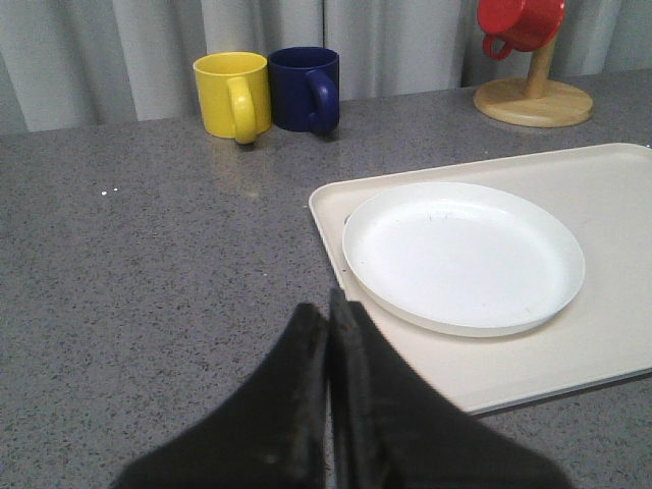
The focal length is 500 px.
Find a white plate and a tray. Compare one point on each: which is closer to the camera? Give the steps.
White plate: pixel (460, 259), depth ~ 40.7 cm
Tray: pixel (594, 187), depth ~ 49.4 cm
Depths: 40.7 < 49.4
Answer: white plate
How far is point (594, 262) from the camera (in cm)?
40.3
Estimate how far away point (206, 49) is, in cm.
64.9
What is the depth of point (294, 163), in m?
0.556
